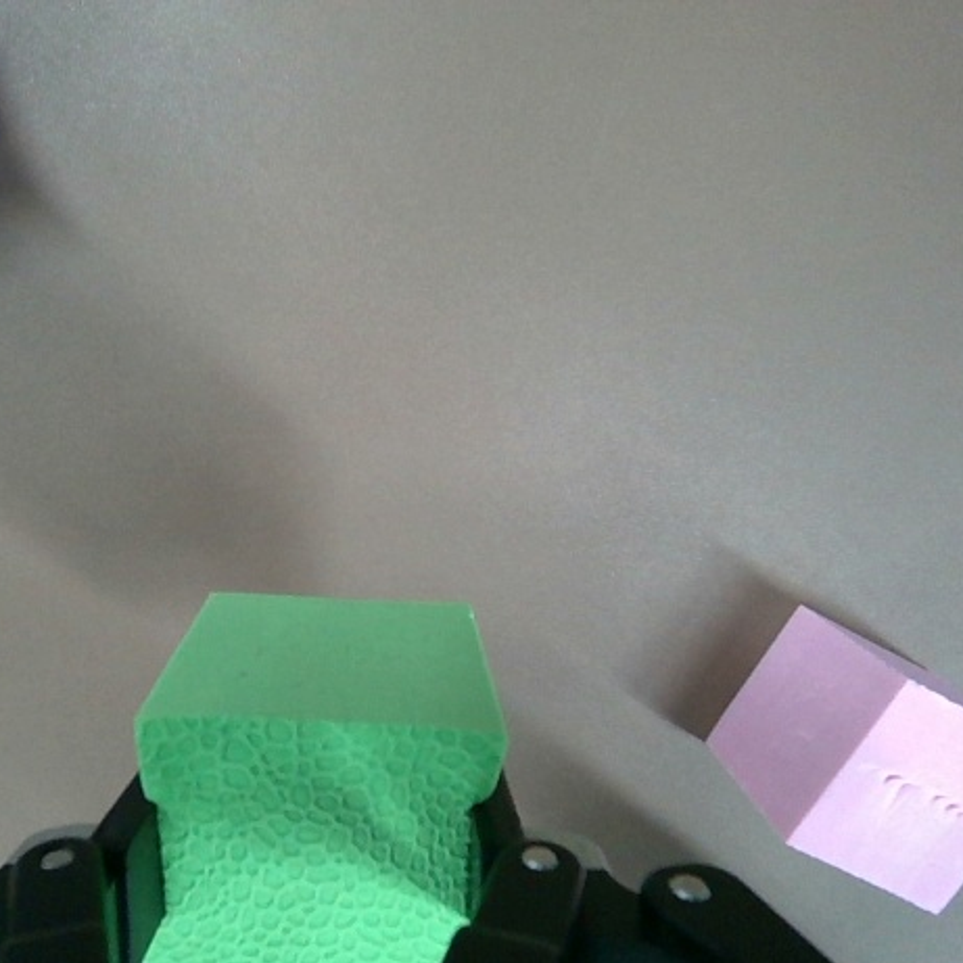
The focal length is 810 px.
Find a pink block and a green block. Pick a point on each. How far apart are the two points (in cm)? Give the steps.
Pink block: at (880, 773), depth ~ 24.1 cm
Green block: at (322, 736), depth ~ 12.7 cm
Gap across the image ~ 16.6 cm
Depth gap = 24.1 - 12.7 = 11.4 cm
Straight-line distance = sqrt(gap across the image**2 + depth gap**2) = sqrt(16.6**2 + 11.4**2) = 20.1 cm
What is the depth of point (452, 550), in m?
0.283
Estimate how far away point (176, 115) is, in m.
0.246
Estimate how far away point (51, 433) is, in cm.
26.9
